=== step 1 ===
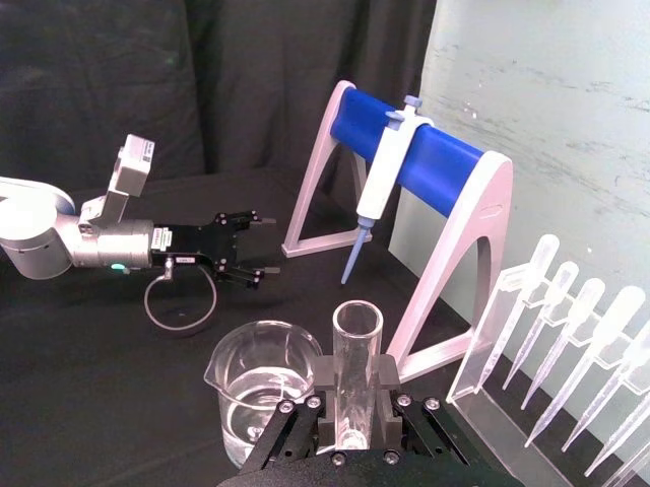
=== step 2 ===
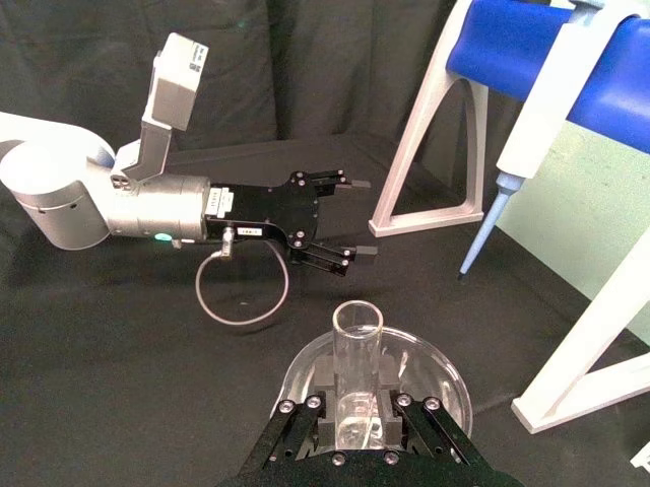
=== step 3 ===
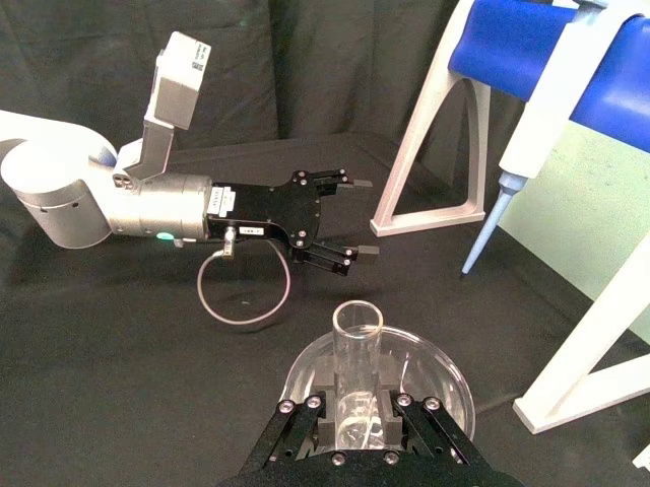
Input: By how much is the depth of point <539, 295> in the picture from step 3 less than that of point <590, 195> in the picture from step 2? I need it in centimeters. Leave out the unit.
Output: 28.0
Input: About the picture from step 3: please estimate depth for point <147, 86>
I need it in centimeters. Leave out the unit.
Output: 66.5
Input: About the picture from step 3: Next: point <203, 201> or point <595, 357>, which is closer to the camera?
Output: point <595, 357>
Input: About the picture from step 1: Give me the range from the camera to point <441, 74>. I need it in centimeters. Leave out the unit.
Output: 89.1
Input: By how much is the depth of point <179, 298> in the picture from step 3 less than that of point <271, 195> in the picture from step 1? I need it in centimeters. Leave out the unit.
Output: 42.7
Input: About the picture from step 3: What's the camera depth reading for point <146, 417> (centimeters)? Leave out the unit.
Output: 31.4
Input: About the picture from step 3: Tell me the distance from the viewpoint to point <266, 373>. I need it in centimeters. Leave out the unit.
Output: 35.0
